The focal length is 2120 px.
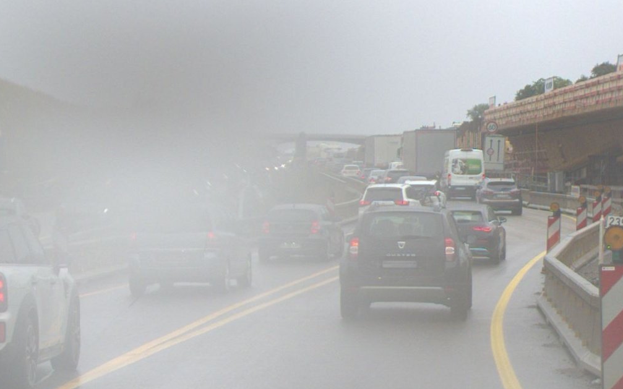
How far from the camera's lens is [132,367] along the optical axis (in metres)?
21.5

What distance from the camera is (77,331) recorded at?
1981 cm

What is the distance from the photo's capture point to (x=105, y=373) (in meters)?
20.4

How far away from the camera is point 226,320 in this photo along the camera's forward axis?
29.4 meters

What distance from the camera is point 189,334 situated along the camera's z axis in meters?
26.5

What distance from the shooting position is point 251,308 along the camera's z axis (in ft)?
107
